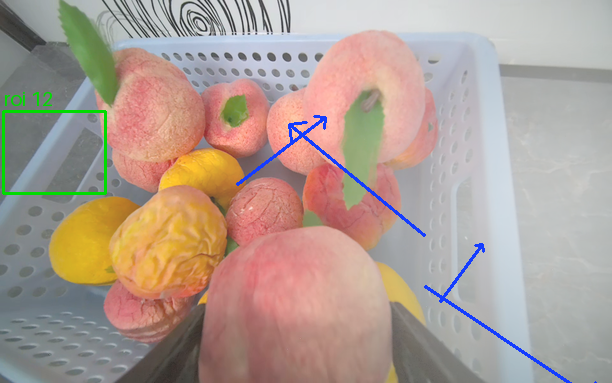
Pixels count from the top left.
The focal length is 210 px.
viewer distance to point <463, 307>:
11.2cm.
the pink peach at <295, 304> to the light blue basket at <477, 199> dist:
11.3cm.
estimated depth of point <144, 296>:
12.3cm.
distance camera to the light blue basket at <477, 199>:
11.5cm.
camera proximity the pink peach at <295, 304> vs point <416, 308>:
The pink peach at <295, 304>.
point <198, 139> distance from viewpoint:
17.5cm.
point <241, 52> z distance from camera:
19.6cm.
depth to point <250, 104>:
18.4cm.
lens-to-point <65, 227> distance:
17.0cm.
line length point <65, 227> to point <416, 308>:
26.0cm.
